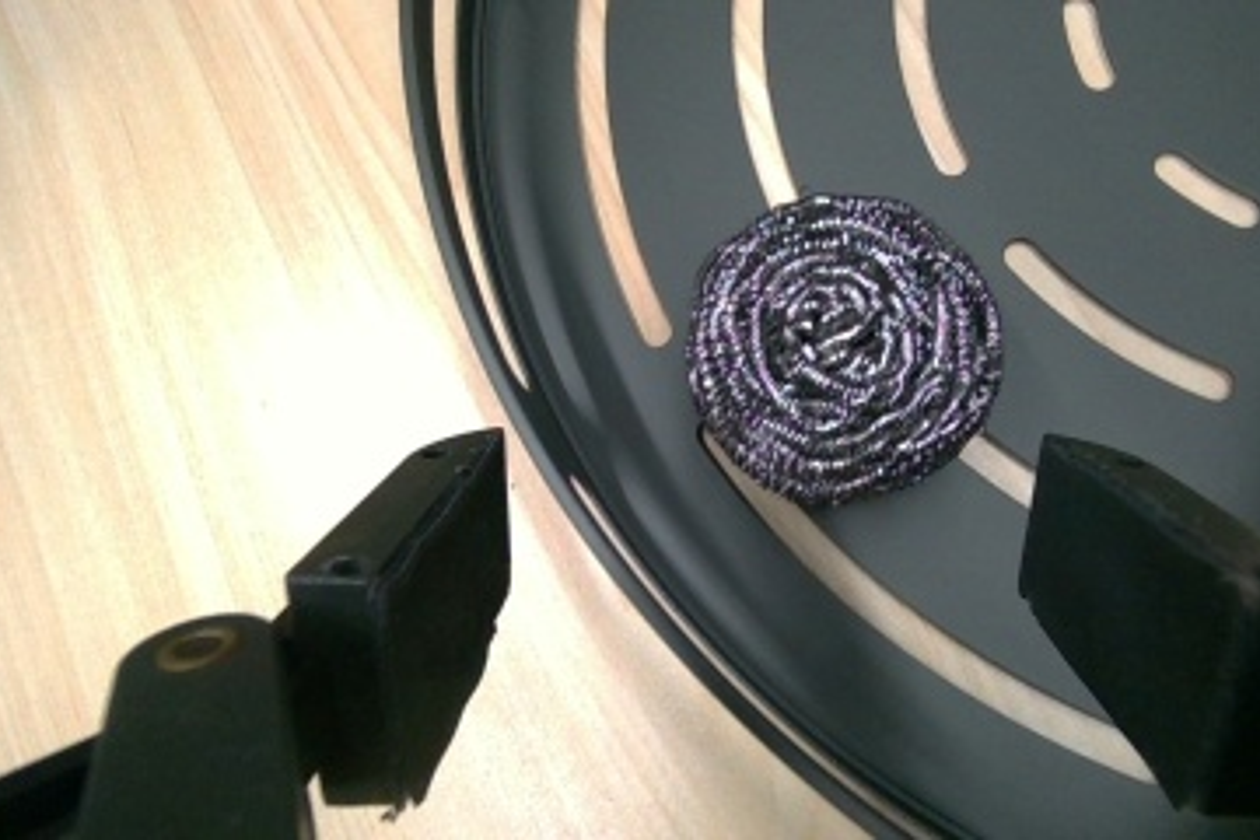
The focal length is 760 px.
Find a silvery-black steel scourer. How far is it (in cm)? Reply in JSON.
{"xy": [845, 341], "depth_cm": 13.3}
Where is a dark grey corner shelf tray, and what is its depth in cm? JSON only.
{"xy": [1247, 96], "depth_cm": 17.6}
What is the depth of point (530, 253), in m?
0.183
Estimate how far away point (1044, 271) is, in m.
0.173
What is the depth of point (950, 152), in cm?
18.1
